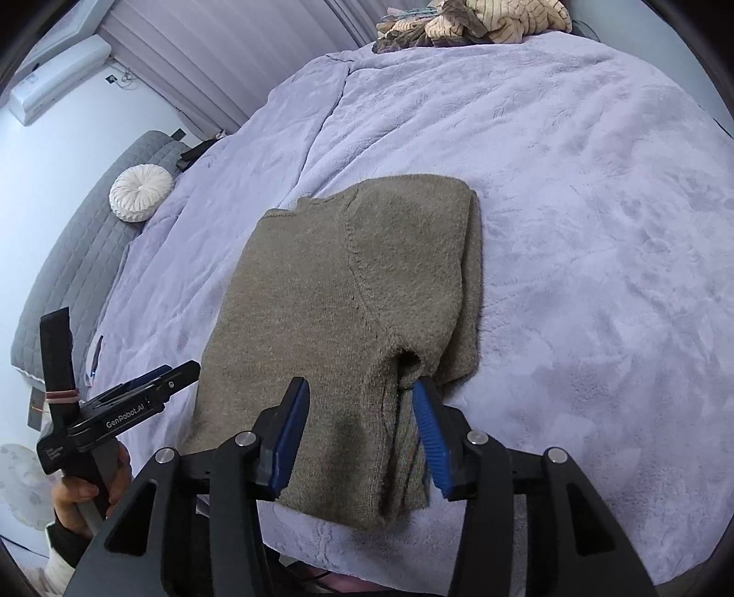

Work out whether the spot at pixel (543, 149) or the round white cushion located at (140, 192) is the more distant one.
The round white cushion located at (140, 192) is the farther one.
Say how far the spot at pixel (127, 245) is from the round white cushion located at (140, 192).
It's about 270 millimetres.
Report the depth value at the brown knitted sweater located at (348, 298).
178 millimetres from the camera.
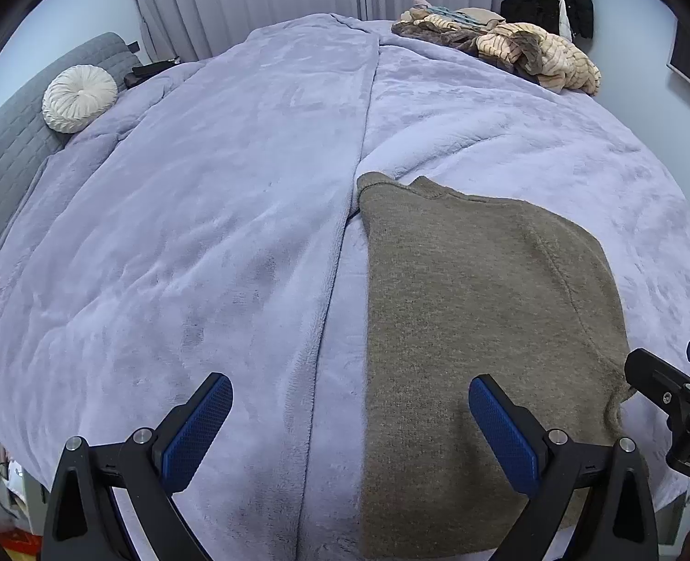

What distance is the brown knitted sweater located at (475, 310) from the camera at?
It's roughly 159 millimetres from the lens.
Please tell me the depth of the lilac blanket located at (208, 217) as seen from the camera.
277 millimetres or so.
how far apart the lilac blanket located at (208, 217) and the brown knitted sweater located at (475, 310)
Roughly 268 millimetres in a straight line.
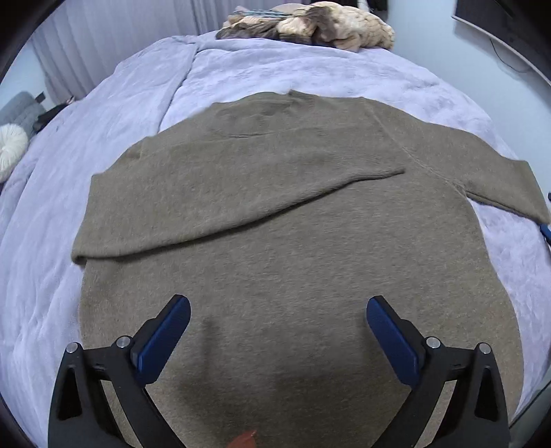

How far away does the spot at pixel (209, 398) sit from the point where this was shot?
It's 108 millimetres away.
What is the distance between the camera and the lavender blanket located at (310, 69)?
Close to 296 millimetres.
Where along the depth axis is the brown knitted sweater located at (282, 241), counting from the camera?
Around 162 millimetres.
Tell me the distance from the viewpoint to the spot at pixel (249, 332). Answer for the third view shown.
Around 131 millimetres.
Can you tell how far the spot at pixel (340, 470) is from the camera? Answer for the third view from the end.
Its depth is about 118 millimetres.
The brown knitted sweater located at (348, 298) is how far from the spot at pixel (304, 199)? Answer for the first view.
Just about 194 millimetres.
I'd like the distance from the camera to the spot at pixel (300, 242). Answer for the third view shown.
About 160 millimetres from the camera.
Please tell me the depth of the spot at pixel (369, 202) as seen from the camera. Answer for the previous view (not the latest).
I'd say 234 millimetres.
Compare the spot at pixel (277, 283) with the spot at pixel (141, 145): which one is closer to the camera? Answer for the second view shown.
Going with the spot at pixel (277, 283).
